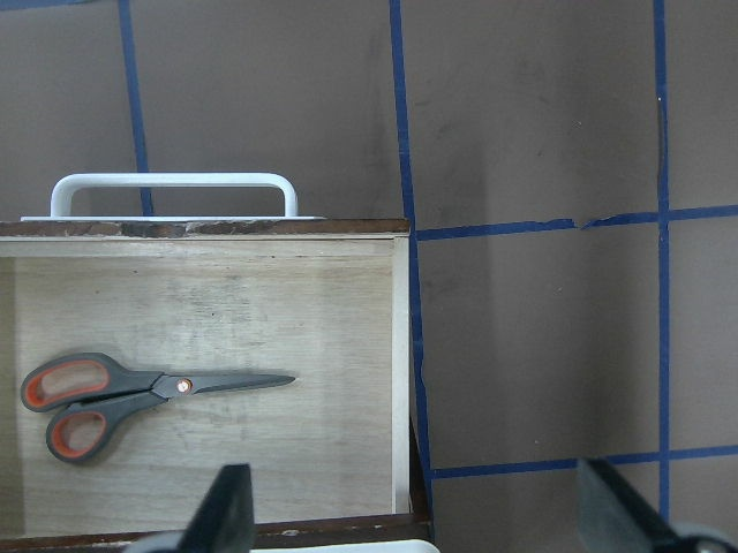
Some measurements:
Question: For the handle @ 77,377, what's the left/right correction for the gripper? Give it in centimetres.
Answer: 22.9 centimetres left.

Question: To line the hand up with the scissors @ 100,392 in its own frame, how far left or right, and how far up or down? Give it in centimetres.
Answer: 21.0 centimetres left / 4.7 centimetres down.

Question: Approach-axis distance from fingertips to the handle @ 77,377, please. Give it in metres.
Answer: About 0.230 metres.

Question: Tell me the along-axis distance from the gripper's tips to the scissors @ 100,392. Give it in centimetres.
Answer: About 22.5 centimetres.

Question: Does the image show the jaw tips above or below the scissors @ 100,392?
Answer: Below.

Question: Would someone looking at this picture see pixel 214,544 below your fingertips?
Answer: Yes.

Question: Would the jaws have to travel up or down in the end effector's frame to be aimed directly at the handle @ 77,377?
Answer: Down.

